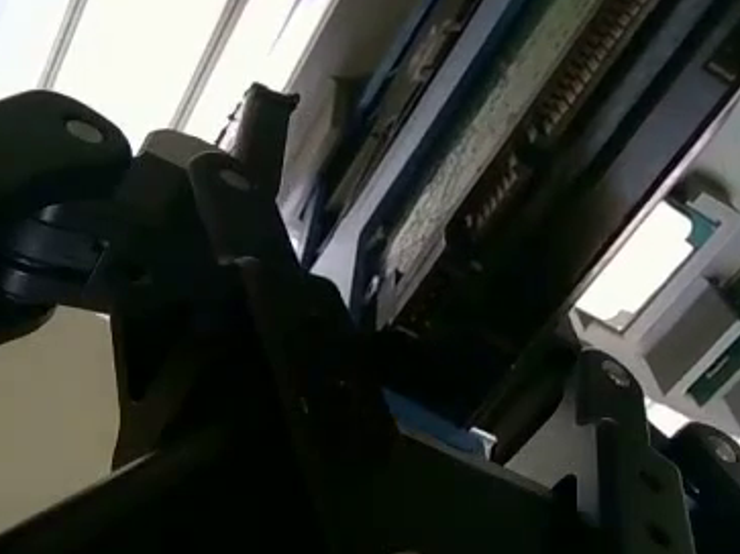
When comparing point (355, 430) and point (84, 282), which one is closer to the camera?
point (355, 430)

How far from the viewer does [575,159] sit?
8.9 centimetres

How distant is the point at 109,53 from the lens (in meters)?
0.241

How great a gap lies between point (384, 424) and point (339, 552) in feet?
0.062

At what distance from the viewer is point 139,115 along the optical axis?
25.2 cm

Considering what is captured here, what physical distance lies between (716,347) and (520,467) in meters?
0.164

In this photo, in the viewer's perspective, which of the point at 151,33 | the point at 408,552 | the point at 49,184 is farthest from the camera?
the point at 151,33

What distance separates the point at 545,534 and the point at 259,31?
184mm

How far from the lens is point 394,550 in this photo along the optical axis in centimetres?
7.0

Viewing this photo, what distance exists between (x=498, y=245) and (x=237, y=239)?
33 millimetres

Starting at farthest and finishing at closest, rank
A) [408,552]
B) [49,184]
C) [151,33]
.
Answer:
[151,33] > [49,184] > [408,552]

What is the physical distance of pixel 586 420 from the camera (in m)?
0.108

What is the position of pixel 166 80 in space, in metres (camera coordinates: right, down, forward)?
(-0.063, -0.061, 0.245)

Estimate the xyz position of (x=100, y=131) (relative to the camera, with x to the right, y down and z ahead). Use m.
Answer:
(-0.035, -0.019, 0.104)

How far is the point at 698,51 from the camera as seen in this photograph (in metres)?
0.078

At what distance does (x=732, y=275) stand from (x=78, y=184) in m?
0.227

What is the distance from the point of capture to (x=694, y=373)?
0.264m

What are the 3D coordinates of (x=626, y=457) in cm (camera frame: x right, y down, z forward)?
(3.1, 2.2, 9.9)

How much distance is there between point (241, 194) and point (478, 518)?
54 mm

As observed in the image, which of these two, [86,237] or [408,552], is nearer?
[408,552]

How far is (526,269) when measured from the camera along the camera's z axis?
0.319 ft

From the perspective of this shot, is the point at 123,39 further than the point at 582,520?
Yes

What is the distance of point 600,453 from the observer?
9.8 centimetres
